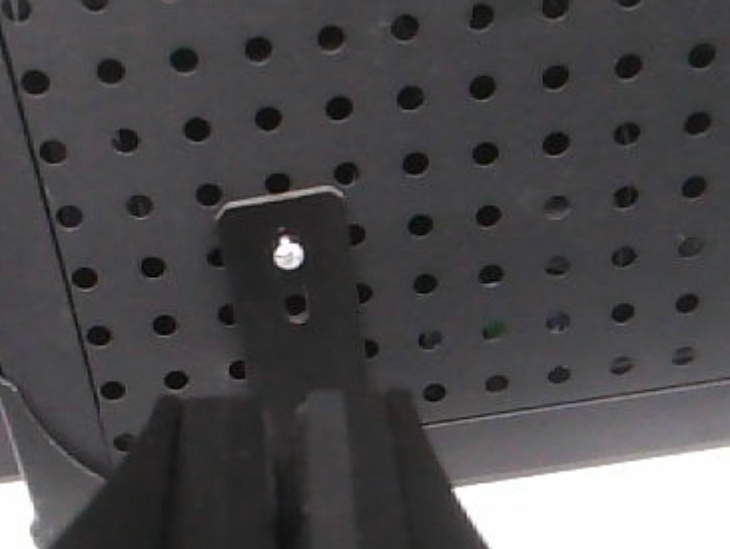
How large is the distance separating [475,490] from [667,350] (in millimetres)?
62

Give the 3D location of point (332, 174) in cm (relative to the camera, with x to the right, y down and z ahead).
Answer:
(-0.7, -2.2, 22.0)

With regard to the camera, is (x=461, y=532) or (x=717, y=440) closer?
(x=461, y=532)

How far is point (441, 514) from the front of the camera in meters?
0.092

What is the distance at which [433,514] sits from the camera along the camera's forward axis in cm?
9.1

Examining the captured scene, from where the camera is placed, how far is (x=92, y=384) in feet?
0.789

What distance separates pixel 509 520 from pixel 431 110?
4.45 inches

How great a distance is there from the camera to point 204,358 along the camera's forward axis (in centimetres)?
23.9

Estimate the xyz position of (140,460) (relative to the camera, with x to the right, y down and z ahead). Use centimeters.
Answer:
(-2.2, 1.8, 9.7)

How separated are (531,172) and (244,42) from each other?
7.2cm

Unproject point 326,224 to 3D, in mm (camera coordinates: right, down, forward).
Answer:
(-9, -11, 223)

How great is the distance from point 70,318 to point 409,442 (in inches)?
5.78

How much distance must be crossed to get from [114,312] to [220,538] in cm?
15.3

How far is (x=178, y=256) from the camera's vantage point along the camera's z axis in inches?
8.86

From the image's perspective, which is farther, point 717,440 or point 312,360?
point 717,440

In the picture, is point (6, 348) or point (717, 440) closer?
point (6, 348)

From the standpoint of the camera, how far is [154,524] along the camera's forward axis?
0.086 meters

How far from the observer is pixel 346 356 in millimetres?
240

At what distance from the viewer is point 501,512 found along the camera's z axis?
26.6 centimetres

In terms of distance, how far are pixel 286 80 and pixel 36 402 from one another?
10.1 cm

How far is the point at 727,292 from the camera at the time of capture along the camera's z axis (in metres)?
0.249

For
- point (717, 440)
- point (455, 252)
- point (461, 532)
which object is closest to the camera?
point (461, 532)

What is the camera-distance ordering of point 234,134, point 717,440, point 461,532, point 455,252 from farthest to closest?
point 717,440, point 455,252, point 234,134, point 461,532
